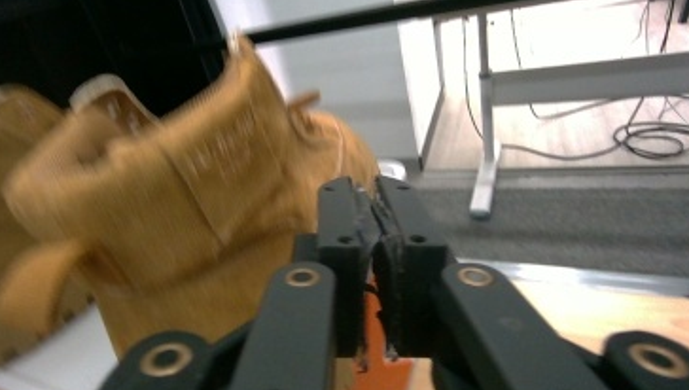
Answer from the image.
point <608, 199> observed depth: 1.4 metres
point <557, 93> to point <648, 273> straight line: 0.7 metres
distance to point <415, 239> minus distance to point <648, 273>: -1.1 metres
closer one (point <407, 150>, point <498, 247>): point <498, 247>
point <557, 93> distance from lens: 1.5 metres
